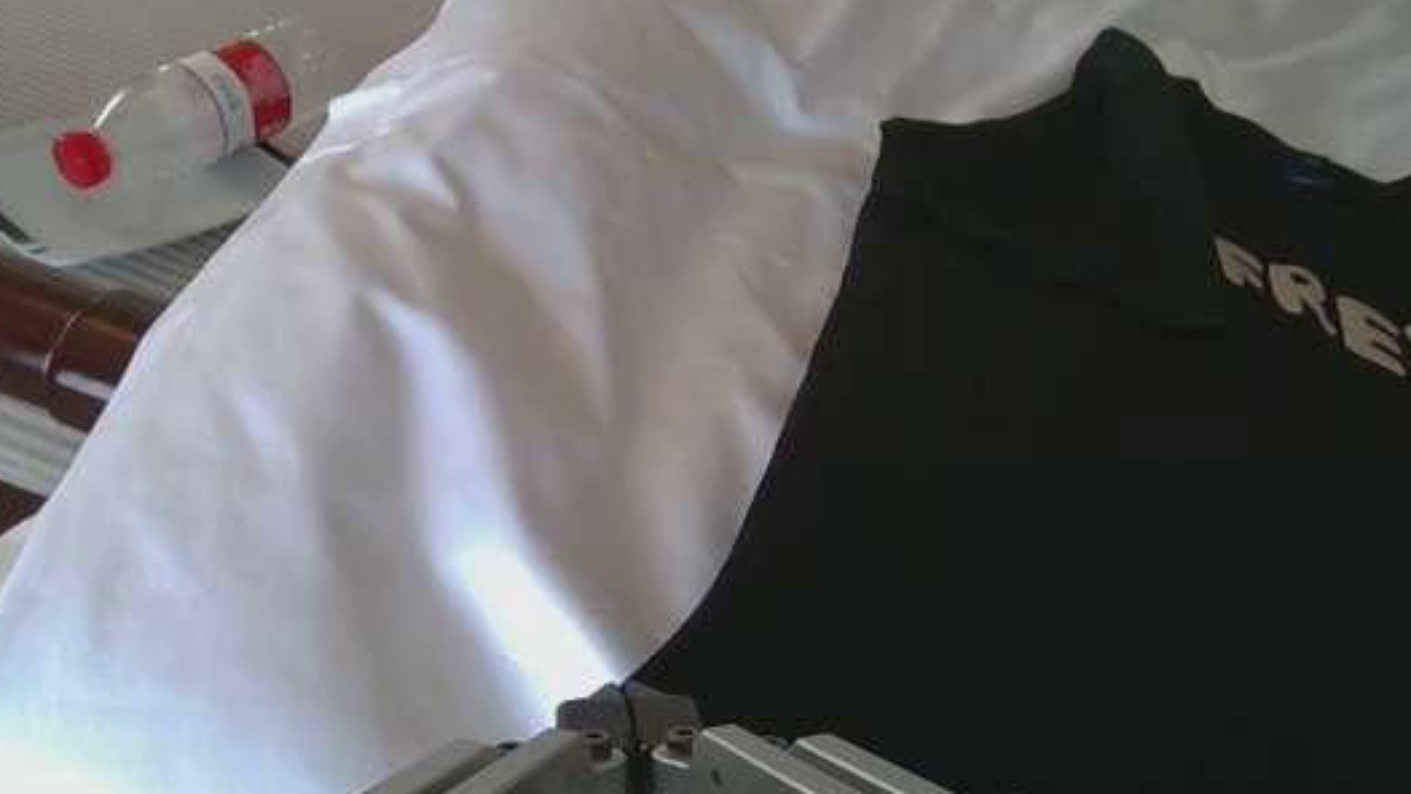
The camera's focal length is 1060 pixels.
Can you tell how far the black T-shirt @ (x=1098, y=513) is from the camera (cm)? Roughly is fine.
about 39 cm
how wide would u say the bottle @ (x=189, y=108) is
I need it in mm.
about 62 mm
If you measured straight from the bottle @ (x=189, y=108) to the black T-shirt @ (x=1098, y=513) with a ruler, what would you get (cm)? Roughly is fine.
about 56 cm
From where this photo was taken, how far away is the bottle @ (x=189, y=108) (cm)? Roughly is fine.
about 65 cm
